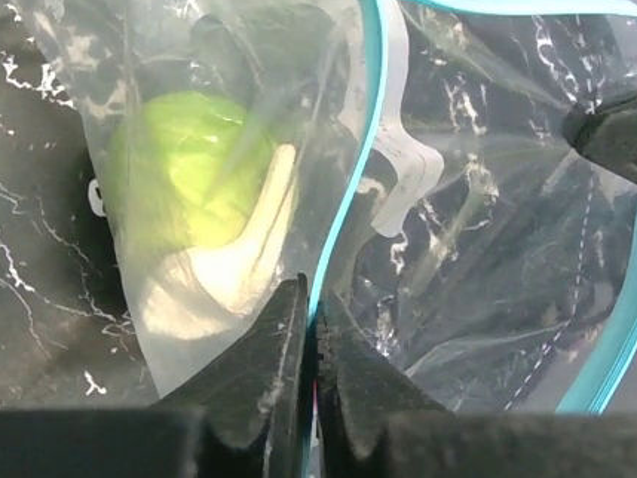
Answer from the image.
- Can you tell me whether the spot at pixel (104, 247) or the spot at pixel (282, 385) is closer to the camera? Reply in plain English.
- Of the spot at pixel (282, 385) and the spot at pixel (104, 247), the one nearer the lens is the spot at pixel (282, 385).
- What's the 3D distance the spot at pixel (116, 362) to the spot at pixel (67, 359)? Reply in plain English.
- The 3D distance between the spot at pixel (116, 362) and the spot at pixel (67, 359) comes to 2.5 centimetres.
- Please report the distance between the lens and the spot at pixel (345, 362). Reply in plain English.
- The spot at pixel (345, 362) is at a depth of 9.6 centimetres.
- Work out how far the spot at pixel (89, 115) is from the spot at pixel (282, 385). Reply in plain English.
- Between the spot at pixel (89, 115) and the spot at pixel (282, 385), the distance is 27.1 centimetres.
